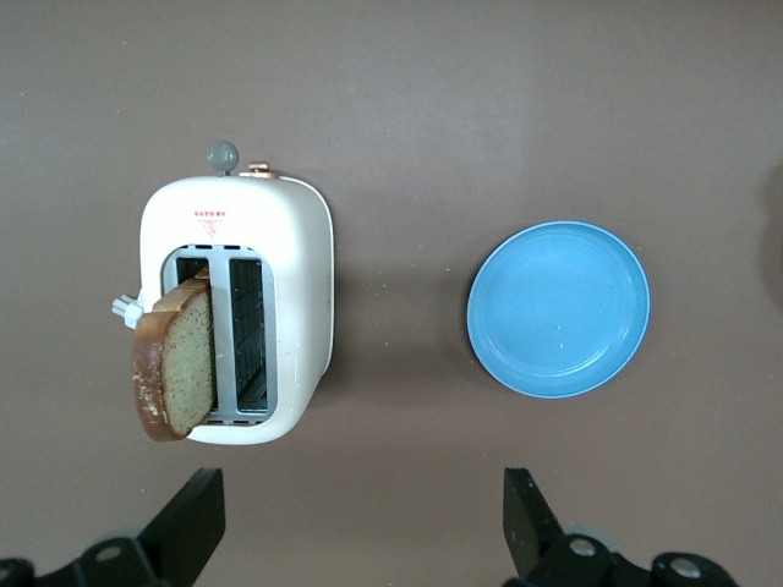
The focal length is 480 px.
The blue plate at column 558, row 302 is where the toaster has to end up. Which way does it move, left or right?
right
In the wrist camera image, does the bread slice need to be moved right or left to be at the blue plate at column 558, row 302?
right
When the blue plate at column 558, row 302 is moved over to the toaster, does it end up farther from the camera or closer to it?
closer
From where the camera sits, is the bread slice closer or farther than the blue plate at column 558, row 302?
closer
Toward the toaster in the image: is the bread slice moved up or down?
up
